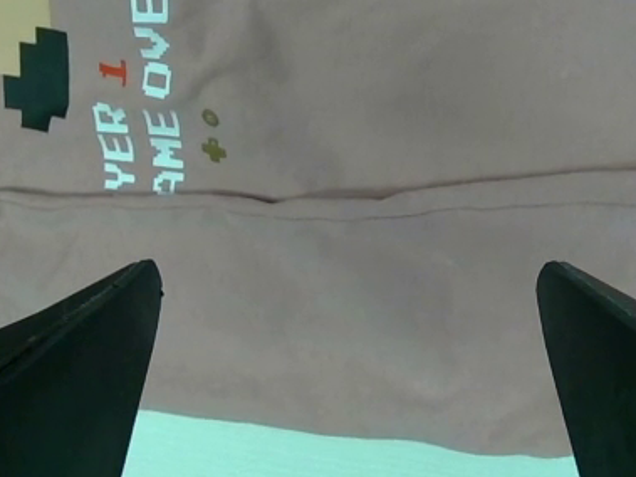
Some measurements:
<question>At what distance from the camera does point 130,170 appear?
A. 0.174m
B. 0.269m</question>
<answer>B</answer>
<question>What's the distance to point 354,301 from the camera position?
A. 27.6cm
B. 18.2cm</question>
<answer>A</answer>
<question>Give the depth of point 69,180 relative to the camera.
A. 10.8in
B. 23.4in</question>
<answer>A</answer>
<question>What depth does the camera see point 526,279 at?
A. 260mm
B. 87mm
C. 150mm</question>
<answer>A</answer>
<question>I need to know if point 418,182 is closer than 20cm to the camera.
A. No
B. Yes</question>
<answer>A</answer>
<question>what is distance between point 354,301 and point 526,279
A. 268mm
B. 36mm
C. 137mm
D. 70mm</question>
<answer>D</answer>
